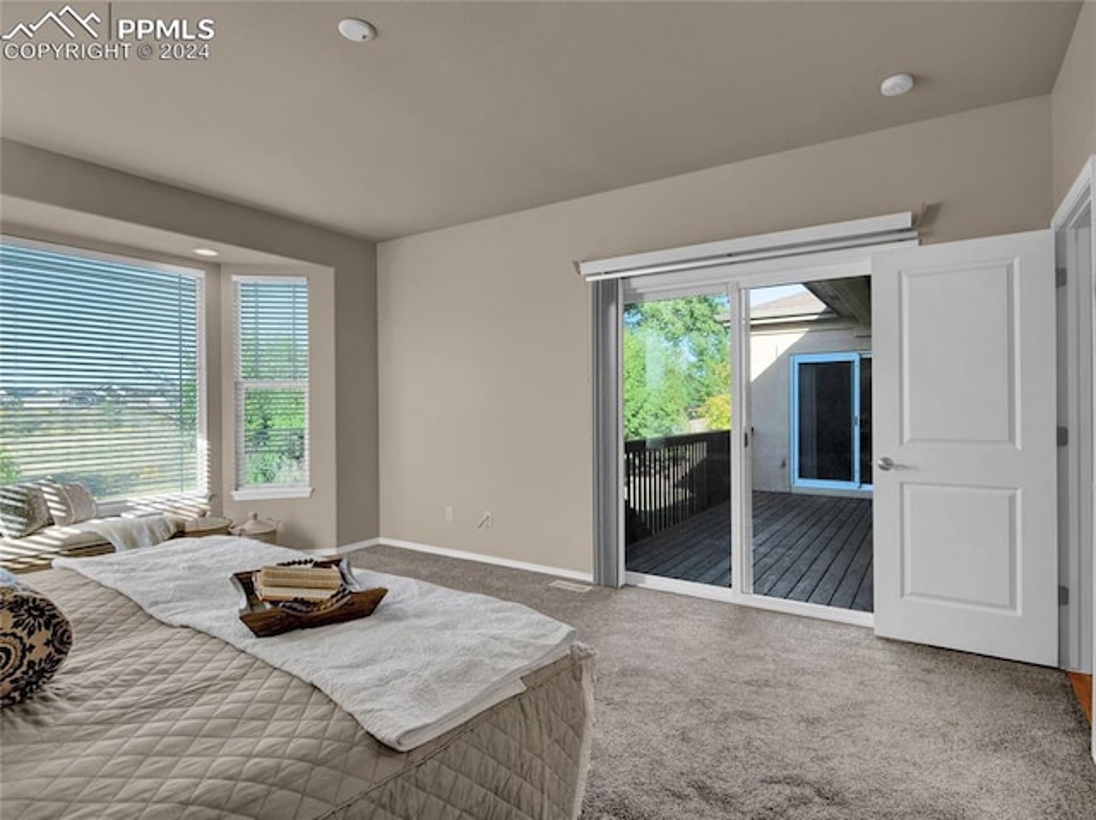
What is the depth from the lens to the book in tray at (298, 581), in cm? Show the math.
Opposite edges: (254, 583), (343, 584)
Real span across the view: about 23.2 cm
Apparent span = sqrt((343 - 254)^2 + (584 - 583)^2) = 89 px
Focal length: about 610 px
Depth = focal length * real span / apparent span = 610 * 23.2 / 89 = 159.0 cm
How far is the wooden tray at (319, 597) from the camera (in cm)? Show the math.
Opposite edges: (238, 618), (387, 589)
Real span across the view: about 37.9 cm
Apparent span = sqrt((387 - 238)^2 + (618 - 589)^2) = 152 px
Depth = focal length * real span / apparent span = 610 * 37.9 / 152 = 152.1 cm
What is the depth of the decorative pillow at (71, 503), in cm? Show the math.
Opposite edges: (45, 504), (96, 504)
Real span across the view: about 32.4 cm
Apparent span = 96 - 45 = 51 px
Depth = focal length * real span / apparent span = 610 * 32.4 / 51 = 387.5 cm
